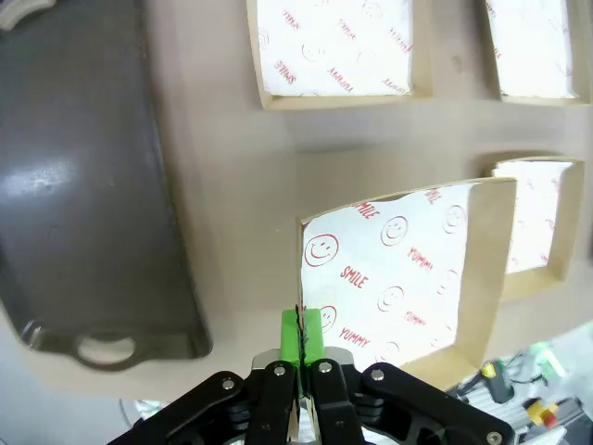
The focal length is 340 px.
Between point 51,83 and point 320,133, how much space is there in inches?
10.09

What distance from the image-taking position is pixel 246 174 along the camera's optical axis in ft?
0.899

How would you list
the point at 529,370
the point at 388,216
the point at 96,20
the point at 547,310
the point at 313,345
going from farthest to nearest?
the point at 529,370 > the point at 547,310 > the point at 96,20 > the point at 388,216 > the point at 313,345

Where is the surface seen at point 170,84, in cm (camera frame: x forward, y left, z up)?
(24.4, 10.2, 11.6)

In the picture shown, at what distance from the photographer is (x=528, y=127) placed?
26.1 centimetres

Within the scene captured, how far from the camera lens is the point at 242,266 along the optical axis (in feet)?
1.000

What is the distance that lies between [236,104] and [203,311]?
0.201m

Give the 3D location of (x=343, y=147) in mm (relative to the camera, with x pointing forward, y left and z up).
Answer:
(268, -39, 65)

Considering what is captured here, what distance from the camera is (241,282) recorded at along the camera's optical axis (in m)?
0.311

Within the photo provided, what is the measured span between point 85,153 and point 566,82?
1.572 feet

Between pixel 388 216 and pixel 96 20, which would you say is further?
pixel 96 20

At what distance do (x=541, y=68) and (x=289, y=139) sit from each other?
0.260 m

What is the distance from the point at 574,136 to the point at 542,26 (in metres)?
0.124

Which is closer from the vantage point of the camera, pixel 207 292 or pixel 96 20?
pixel 96 20

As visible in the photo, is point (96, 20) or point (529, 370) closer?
point (96, 20)

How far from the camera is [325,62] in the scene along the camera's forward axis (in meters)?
0.241

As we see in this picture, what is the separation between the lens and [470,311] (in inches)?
7.33

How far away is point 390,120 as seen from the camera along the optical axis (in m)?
0.260

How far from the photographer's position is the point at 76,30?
217 mm

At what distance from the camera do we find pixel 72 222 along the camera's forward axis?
28.1cm

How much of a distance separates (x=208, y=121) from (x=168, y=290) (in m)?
0.166

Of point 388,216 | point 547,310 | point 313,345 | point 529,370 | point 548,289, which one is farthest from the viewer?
point 529,370

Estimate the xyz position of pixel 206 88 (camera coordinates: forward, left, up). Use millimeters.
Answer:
(247, 72, 111)
